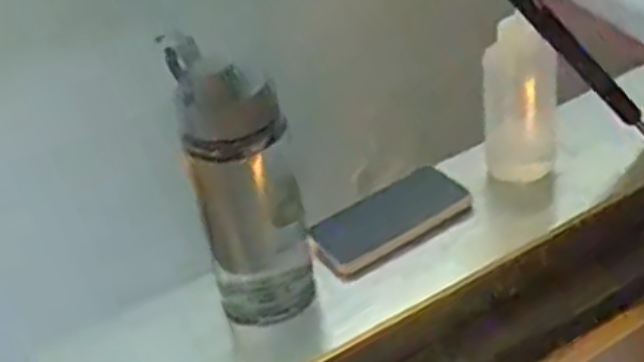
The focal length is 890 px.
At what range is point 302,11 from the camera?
0.77 metres

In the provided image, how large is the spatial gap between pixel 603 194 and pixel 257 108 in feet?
1.39

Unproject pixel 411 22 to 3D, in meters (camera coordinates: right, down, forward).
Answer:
(0.086, -0.152, 0.851)

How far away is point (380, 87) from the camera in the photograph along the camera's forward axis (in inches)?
36.57

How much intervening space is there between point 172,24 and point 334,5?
0.15 metres

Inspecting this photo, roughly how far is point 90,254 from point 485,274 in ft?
1.31

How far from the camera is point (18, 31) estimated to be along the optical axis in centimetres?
63.5

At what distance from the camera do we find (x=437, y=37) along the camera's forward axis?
884 millimetres

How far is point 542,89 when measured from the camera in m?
0.95

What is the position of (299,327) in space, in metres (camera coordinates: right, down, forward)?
(-0.022, 0.139, 0.858)

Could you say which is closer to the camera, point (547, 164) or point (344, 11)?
point (344, 11)

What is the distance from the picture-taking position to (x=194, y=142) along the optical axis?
74.7 centimetres

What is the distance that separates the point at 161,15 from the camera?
0.70 m

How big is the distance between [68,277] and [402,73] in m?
0.42

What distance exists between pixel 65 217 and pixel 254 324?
0.22 m

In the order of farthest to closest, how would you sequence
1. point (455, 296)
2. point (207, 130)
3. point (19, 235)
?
point (19, 235), point (455, 296), point (207, 130)

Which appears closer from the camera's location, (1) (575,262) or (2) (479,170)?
(1) (575,262)

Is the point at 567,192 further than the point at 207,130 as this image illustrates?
Yes

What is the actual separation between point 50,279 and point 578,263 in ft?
1.86

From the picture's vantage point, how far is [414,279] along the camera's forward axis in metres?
0.86

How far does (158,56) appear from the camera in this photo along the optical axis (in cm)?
76.9

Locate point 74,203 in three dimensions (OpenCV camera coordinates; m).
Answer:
(-0.241, 0.021, 0.876)

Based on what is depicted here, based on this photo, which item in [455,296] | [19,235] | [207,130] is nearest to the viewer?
[207,130]
